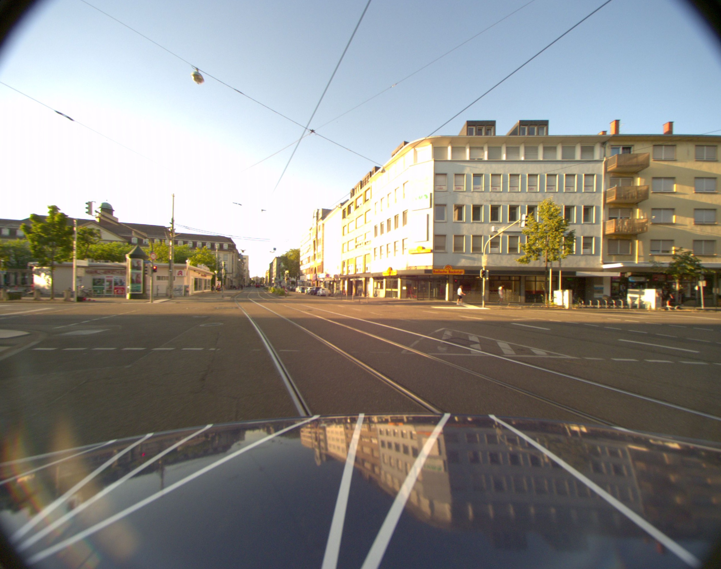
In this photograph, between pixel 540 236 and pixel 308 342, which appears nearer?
pixel 308 342

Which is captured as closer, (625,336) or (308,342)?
(308,342)

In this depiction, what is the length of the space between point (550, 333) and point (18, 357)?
50.4ft

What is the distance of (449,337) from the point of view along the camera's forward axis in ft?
27.2

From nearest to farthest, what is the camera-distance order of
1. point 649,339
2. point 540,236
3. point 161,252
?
point 649,339, point 540,236, point 161,252

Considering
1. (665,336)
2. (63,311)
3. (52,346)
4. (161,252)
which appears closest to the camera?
(52,346)

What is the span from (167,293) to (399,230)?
95.7ft

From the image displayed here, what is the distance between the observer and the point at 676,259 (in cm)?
2099

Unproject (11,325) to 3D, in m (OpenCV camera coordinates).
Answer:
(-14.30, 1.55, 10.33)

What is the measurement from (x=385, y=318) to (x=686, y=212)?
3379cm

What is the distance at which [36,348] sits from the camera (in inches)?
259

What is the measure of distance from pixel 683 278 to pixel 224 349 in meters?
33.7

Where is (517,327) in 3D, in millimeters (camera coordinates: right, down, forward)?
(6544, 1709, 10637)

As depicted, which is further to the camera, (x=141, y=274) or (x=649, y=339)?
(x=141, y=274)

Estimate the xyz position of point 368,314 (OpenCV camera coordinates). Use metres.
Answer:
(0.41, 1.58, 14.98)

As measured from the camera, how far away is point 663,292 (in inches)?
940

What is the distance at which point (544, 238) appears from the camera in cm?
2141

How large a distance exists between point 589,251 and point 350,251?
30762 mm

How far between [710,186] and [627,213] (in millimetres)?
8353

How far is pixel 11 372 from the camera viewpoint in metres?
4.87

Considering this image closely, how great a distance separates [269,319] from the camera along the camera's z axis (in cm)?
1204

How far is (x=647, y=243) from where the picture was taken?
24.8 metres

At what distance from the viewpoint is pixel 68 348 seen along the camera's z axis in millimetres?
6601
